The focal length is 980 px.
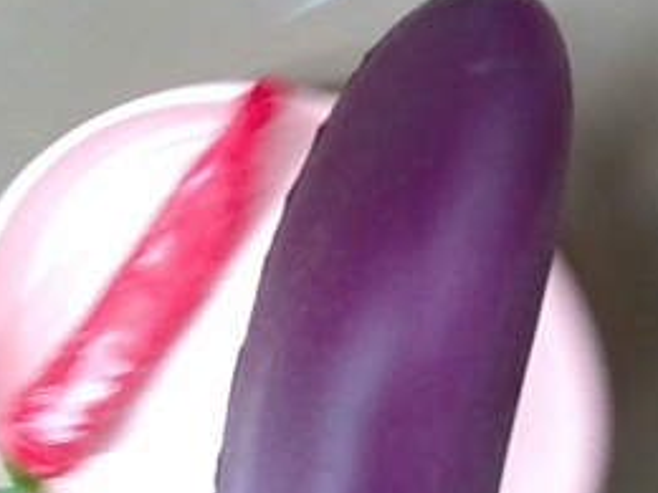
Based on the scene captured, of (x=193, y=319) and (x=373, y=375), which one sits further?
(x=193, y=319)

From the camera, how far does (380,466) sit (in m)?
0.12

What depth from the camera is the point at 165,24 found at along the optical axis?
0.962 feet

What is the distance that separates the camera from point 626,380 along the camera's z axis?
0.29 meters

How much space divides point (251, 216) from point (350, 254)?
171 mm

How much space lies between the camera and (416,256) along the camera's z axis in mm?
117

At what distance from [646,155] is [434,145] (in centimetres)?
16.6

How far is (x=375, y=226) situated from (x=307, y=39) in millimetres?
174

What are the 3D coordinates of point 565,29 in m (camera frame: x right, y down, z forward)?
(0.063, -0.057, 0.266)

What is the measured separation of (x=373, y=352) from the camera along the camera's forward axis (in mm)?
116

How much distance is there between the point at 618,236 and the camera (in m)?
0.28

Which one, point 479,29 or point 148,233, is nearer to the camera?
point 479,29

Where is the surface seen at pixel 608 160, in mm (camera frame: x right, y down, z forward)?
(78, -24, 272)

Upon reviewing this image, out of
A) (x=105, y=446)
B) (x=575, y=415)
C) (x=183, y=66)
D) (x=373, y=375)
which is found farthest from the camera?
(x=105, y=446)

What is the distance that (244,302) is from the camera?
0.993 feet

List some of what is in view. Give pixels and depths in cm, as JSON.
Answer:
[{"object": "pink plate", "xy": [558, 428], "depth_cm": 27.6}, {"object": "long purple eggplant", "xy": [380, 423], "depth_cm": 11.5}, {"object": "red chili pepper", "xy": [140, 322], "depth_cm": 29.4}]

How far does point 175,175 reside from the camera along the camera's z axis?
0.29m

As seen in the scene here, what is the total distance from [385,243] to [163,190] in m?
0.18
